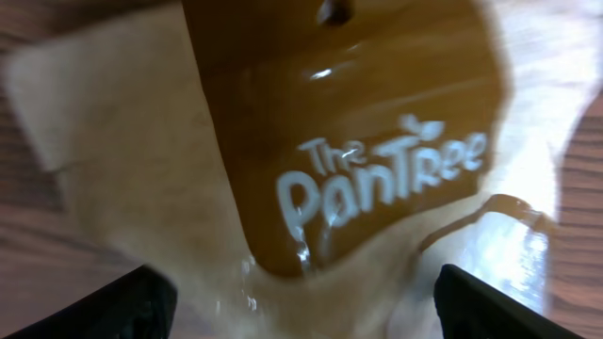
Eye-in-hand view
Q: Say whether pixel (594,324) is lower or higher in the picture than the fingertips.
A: lower
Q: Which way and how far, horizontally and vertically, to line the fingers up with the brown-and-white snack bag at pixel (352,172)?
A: 1.7 cm right, then 2.8 cm up
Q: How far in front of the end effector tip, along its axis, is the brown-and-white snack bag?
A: 1.8 cm
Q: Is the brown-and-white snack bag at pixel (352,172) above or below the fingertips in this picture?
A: above
